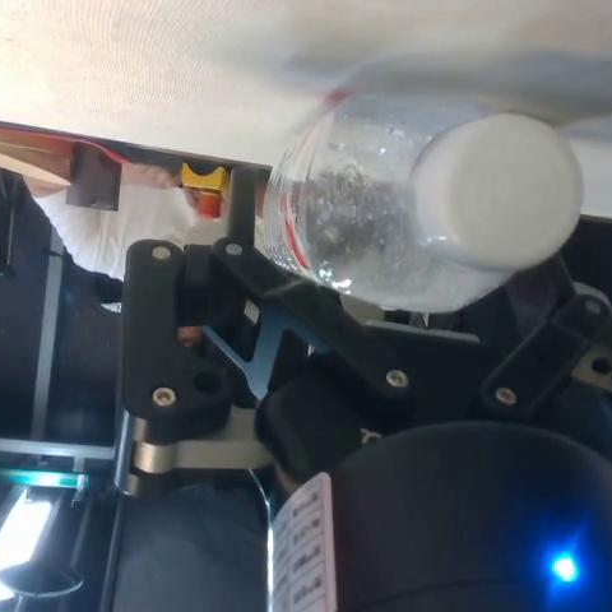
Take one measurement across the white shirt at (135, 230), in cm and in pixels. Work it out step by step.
Real size: about 30.4 cm
Edge pixels: (62, 238), (195, 224)
Size in pixels = sqrt((195 - 62)^2 + (238 - 224)^2) = 134 px
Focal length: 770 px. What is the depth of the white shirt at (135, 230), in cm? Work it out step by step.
Depth = focal length * real size / size in pixels = 770 * 30.4 / 134 = 174.7 cm
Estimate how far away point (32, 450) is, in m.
4.270
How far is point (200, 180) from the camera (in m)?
1.192
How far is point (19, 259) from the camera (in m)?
4.115
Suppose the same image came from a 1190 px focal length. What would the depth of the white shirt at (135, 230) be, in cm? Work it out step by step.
Depth = focal length * real size / size in pixels = 1190 * 30.4 / 134 = 270.0 cm
